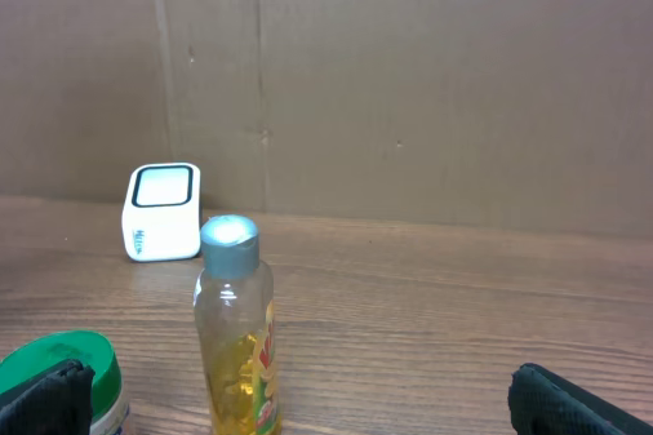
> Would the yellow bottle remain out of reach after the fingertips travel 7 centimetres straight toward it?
yes
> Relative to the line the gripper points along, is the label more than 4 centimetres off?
yes
